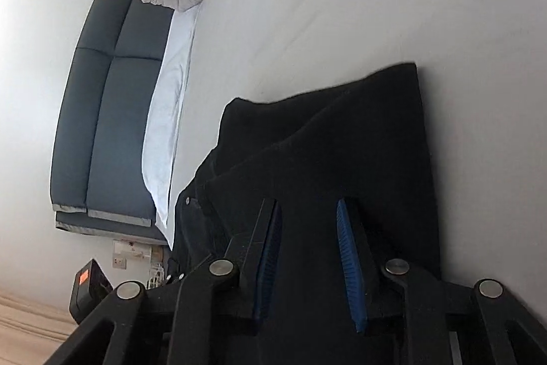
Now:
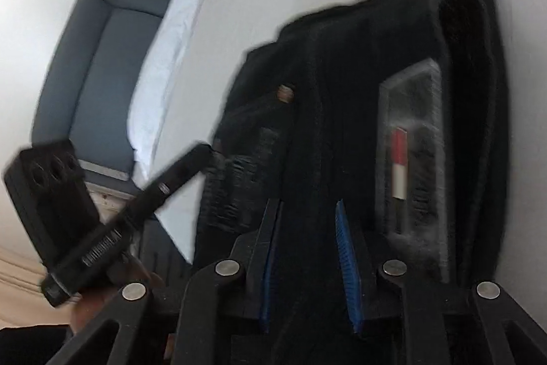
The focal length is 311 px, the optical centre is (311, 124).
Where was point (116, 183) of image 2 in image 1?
[141, 230]
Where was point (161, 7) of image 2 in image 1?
[158, 51]
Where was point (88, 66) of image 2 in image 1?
[96, 119]
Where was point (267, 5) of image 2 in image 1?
[233, 61]
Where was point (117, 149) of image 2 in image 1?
[136, 198]
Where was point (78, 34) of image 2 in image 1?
[82, 89]
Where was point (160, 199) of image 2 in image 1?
moved
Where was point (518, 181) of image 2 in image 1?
hidden
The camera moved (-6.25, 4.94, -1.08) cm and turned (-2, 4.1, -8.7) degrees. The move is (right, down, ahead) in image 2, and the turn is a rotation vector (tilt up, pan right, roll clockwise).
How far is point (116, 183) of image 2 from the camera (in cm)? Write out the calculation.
Match in image 1: (141, 230)
Lens distortion: too large to triangulate
Depth: about 135.3 cm
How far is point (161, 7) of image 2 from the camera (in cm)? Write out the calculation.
Match in image 1: (158, 51)
Lens distortion: too large to triangulate
Depth: about 155.4 cm
